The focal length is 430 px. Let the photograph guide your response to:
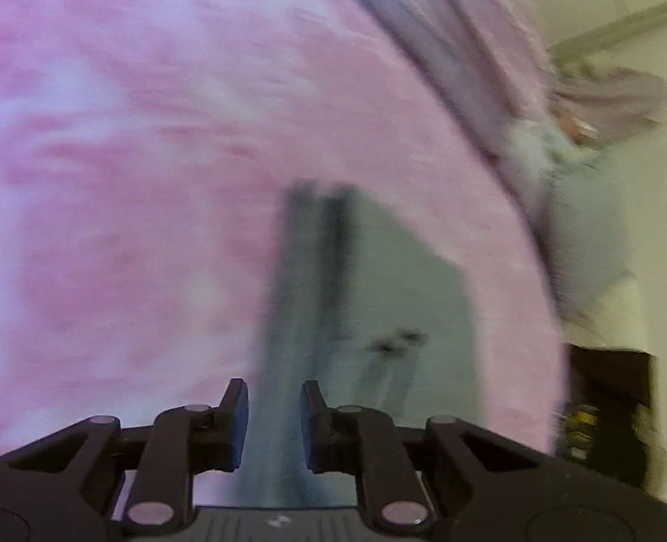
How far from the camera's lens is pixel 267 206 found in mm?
277

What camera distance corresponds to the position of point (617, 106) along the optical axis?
160.0cm

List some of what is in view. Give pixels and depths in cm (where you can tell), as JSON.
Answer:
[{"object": "pink blanket", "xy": [69, 161], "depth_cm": 17.3}, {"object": "grey garment", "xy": [382, 299]}, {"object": "lilac quilt", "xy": [458, 26], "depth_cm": 63.8}, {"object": "pale cushion", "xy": [580, 230], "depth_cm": 99.4}]

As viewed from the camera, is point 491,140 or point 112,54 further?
point 491,140

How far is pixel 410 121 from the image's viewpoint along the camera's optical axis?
57.4cm

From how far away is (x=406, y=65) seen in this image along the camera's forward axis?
64.9cm

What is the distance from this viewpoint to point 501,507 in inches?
2.36

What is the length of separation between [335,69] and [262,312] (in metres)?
0.318

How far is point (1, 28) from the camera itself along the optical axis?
0.499ft

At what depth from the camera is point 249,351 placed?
229 millimetres

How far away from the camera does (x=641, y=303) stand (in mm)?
1166

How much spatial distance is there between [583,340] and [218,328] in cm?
126.3

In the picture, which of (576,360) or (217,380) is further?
(576,360)

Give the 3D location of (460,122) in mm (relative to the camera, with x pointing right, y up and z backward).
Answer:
(251, 290, -800)

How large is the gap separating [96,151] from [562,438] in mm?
1016

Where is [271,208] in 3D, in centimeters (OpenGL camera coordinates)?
(-3.9, 4.0, -27.9)

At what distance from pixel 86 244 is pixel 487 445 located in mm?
172
